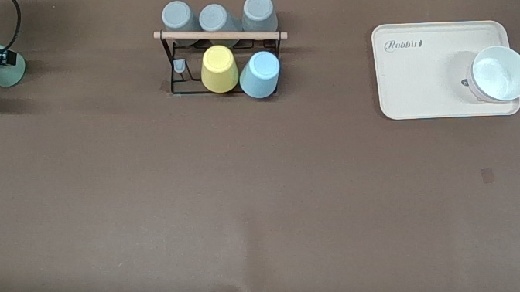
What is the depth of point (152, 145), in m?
1.068
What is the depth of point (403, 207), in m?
1.028
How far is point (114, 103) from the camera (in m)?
1.102
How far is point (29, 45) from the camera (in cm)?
114.8
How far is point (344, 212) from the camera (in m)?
1.025
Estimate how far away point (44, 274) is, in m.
0.985
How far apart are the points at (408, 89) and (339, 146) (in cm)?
20.2
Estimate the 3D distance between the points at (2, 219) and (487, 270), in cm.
96.9
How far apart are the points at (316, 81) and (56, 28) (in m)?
0.601
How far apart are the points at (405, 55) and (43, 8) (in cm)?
83.8
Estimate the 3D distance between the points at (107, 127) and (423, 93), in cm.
68.9
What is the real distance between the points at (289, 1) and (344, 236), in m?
0.532
